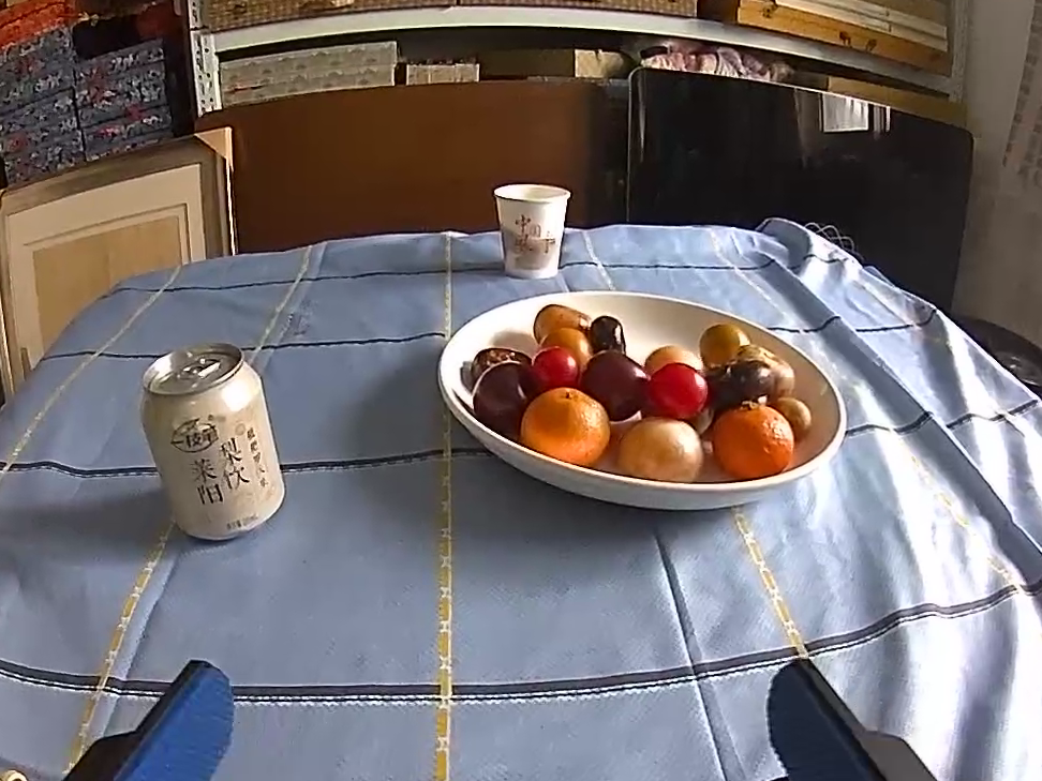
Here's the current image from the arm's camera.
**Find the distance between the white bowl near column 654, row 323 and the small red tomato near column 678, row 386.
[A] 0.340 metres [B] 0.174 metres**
[B] 0.174 metres

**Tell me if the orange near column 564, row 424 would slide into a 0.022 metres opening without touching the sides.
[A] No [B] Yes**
[A] No

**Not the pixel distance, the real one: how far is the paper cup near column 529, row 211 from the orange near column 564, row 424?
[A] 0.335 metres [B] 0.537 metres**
[A] 0.335 metres

